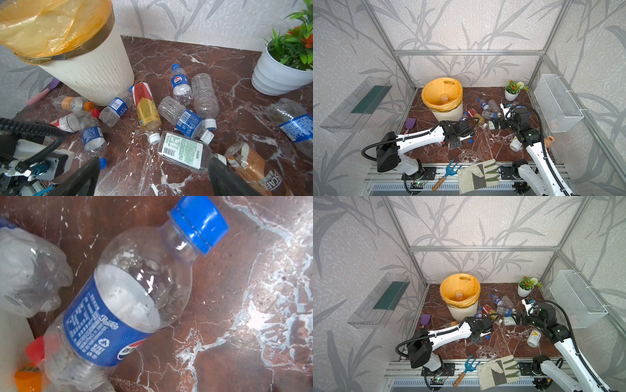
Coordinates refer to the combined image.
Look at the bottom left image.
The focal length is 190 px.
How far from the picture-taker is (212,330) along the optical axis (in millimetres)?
160

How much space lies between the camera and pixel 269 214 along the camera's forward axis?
0.429 ft

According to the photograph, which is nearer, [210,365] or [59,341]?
[59,341]

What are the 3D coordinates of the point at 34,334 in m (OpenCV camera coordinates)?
(-0.143, 0.044, 0.207)

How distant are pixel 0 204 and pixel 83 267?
0.309 feet

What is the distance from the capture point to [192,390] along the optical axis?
18.1 centimetres

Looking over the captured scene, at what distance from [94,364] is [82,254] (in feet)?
0.301

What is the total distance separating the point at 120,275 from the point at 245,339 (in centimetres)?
11.4

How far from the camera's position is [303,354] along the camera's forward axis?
0.150 metres

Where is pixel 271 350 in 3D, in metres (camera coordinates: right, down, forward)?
(0.092, 0.043, 0.154)

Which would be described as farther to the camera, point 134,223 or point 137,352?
point 137,352

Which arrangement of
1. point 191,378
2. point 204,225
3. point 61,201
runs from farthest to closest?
point 191,378, point 61,201, point 204,225

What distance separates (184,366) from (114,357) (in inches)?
3.07

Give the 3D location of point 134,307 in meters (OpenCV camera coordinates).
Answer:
(-0.014, 0.008, 0.108)

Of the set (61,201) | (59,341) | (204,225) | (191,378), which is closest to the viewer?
(204,225)

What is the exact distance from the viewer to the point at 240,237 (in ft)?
0.451

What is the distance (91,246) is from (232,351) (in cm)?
14.8

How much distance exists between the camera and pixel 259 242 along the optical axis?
136 mm

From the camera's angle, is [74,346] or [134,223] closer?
[74,346]

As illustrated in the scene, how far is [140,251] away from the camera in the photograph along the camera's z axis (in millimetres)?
109

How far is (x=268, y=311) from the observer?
147 millimetres

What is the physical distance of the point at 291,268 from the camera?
0.446 feet
